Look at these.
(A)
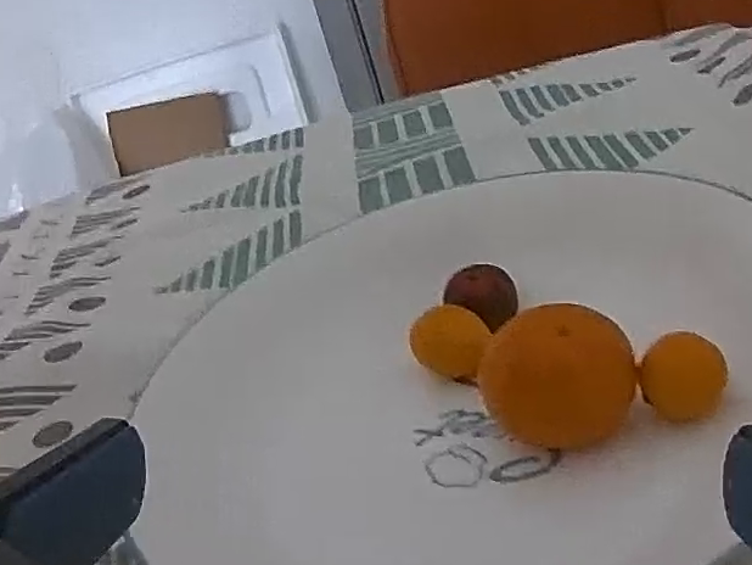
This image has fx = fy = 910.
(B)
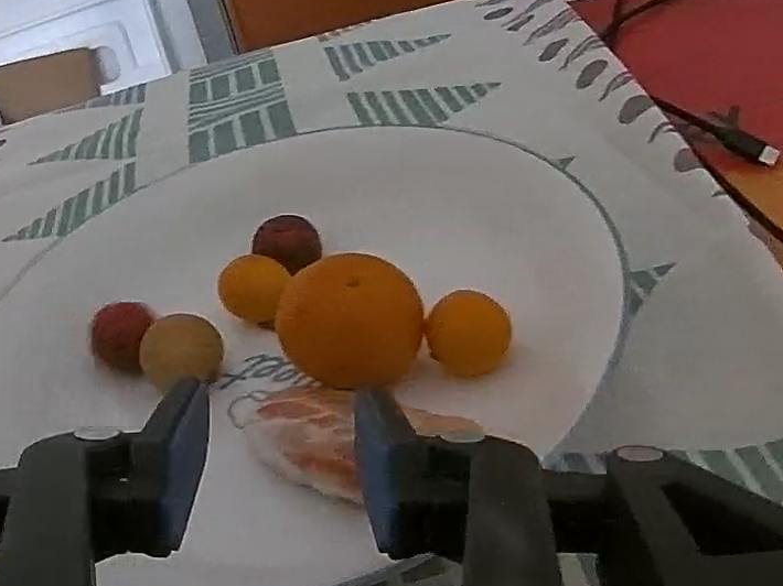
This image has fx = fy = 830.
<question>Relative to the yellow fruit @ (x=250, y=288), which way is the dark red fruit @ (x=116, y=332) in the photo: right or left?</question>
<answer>left</answer>
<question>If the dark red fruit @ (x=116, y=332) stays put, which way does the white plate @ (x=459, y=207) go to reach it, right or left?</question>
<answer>left</answer>
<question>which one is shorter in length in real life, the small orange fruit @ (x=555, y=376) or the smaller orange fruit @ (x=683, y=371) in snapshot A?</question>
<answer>smaller orange fruit</answer>
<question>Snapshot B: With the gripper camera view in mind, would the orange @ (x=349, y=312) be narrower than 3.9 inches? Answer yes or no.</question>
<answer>Yes.</answer>
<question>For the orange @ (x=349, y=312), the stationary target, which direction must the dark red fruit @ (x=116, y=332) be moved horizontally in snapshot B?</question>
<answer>right</answer>
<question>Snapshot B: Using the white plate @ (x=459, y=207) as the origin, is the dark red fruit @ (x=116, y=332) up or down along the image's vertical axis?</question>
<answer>down</answer>
